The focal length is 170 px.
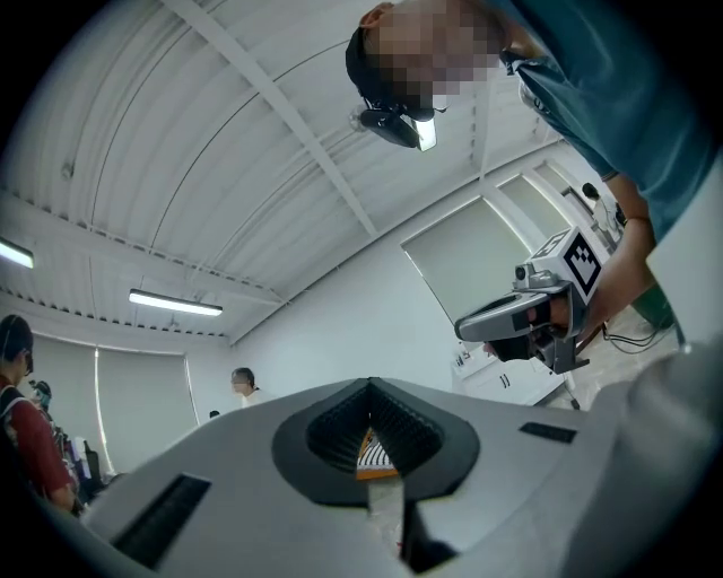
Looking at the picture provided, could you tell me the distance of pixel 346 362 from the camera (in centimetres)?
223.2

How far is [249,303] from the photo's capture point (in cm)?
260.6

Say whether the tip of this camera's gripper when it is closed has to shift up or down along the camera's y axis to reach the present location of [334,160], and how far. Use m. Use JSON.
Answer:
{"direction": "up", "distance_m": 1.300}

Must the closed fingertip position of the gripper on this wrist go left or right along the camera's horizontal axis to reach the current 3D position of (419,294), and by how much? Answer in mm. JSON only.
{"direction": "right", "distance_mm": 675}

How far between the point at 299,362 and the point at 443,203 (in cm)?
331.7

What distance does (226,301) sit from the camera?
229.1cm

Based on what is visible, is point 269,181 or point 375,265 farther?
point 375,265

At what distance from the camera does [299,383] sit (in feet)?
7.97

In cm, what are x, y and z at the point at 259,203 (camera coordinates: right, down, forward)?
(-102.3, -86.6, 138.3)

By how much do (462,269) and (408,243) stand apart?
2.837 feet

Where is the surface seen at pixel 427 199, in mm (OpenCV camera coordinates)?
(863, -1302, 2108)

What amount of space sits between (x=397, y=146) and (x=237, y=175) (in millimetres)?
1550

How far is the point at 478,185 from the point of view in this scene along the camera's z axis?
2095 millimetres

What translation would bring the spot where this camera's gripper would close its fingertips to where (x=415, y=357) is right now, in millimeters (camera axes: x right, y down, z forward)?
(592, 721, 1824)

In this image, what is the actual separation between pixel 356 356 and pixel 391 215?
199.9 cm

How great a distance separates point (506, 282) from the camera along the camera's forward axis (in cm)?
187.9

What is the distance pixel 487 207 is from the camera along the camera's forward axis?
2133 mm

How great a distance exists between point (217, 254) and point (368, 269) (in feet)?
6.38

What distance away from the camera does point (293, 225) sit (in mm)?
1794

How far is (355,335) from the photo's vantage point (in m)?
2.27

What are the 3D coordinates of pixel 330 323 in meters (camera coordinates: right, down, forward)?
(-0.511, 0.449, 2.456)

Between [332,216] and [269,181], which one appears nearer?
[269,181]

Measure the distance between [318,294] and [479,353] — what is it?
2.33 meters

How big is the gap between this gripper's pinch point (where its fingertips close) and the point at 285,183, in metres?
1.80

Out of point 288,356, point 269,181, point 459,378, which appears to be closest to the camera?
point 269,181

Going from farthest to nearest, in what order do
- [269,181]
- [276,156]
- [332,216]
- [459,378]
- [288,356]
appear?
[288,356] > [332,216] > [459,378] > [269,181] > [276,156]

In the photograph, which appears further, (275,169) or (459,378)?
(459,378)
